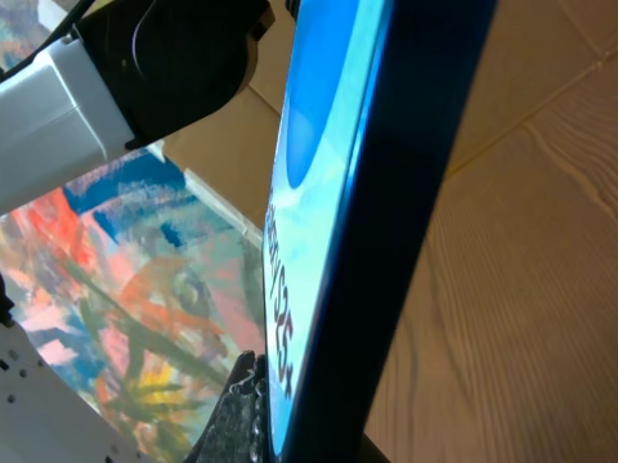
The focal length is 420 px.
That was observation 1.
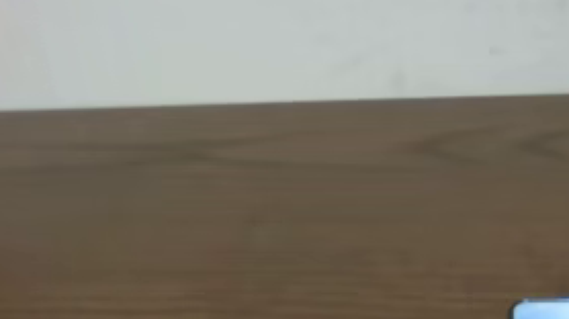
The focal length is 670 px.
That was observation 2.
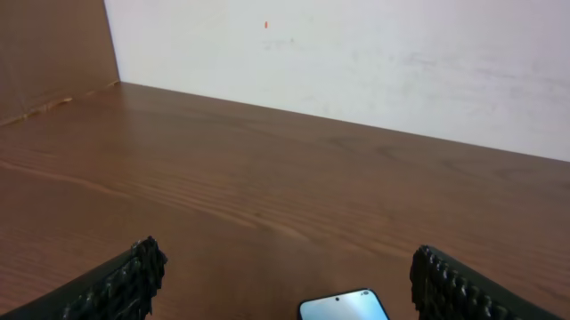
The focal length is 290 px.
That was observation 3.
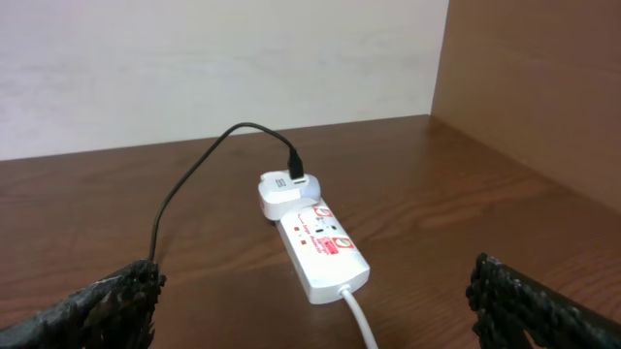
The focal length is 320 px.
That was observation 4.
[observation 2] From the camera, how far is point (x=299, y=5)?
The depth is 59.5 centimeters.

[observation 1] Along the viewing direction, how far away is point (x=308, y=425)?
Around 5.2 centimeters.

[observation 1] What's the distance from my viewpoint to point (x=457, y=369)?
I'd say 42.8 centimeters.

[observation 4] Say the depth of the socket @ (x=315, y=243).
The depth is 31.5 centimeters.

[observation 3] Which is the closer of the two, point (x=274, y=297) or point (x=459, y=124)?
The closer one is point (x=274, y=297).

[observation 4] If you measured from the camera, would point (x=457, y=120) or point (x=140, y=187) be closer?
Point (x=140, y=187) is nearer the lens.

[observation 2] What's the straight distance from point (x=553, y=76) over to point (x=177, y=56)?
Roughly 34.2 centimeters in a straight line.

